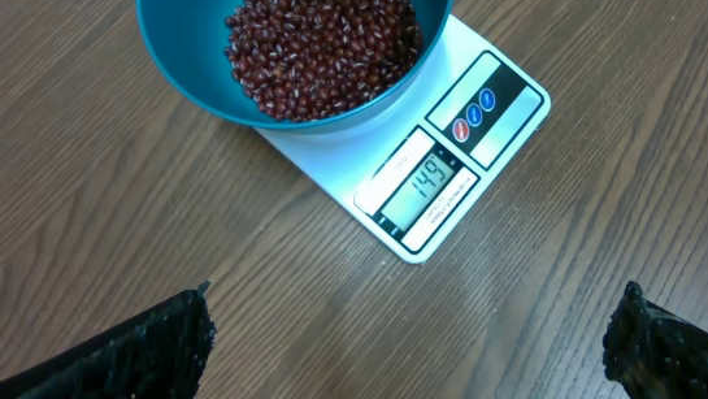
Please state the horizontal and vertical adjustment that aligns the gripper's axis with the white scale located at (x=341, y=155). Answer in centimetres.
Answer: It's 5 centimetres left and 4 centimetres down in the gripper's frame.
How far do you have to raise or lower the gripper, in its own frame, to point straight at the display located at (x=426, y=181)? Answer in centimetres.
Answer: The gripper's vertical error to the display located at (x=426, y=181), expressed in its own frame, is 6 centimetres down.
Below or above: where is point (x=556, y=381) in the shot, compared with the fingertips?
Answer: In the shot, point (x=556, y=381) is below the fingertips.
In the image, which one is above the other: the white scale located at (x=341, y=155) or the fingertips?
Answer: The white scale located at (x=341, y=155) appears above the fingertips in the image.
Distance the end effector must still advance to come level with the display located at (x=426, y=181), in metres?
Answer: About 0.18 metres, forward only.
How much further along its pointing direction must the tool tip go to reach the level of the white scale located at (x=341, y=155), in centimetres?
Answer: Close to 18 centimetres.
